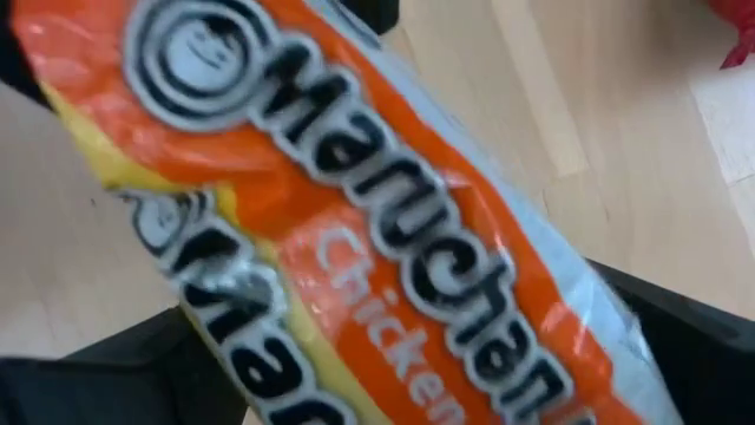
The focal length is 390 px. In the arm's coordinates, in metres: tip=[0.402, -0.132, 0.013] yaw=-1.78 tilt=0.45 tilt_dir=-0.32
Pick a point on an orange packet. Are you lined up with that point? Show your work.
Orange packet: at (355, 224)
Where the gripper would land: (415, 279)
Gap right in the image ≈ -0.017 m
Gap up in the image ≈ 0.012 m
Image right, in the arm's axes = (cos(yaw), sin(yaw)) = (cos(-1.78), sin(-1.78)) = (-0.208, -0.978)
Image up, in the arm's axes = (-sin(yaw), cos(yaw)) = (0.978, -0.208)
Move = gap right × image right + gap up × image up = -0.017 × (-0.208, -0.978) + 0.012 × (0.978, -0.208) = (0.015, 0.014) m
Target = tip + move = (0.402, -0.132) + (0.015, 0.014) = (0.417, -0.118) m
Length of the move = √(0.015² + 0.014²) = 0.021 m
Lined up (within 0.02 m)? 0.021 ≥ 0.02, so no
